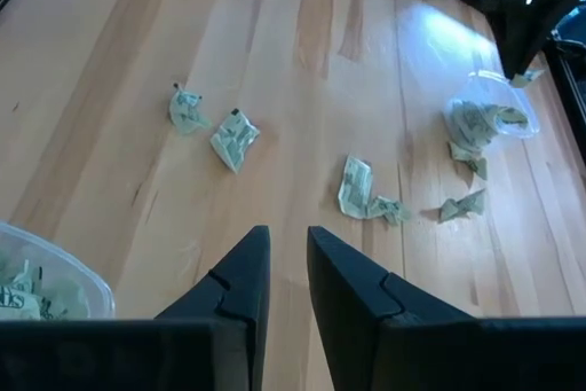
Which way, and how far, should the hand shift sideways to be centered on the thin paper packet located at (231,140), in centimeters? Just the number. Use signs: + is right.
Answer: -3.5
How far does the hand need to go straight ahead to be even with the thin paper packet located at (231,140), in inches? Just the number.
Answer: 7.7
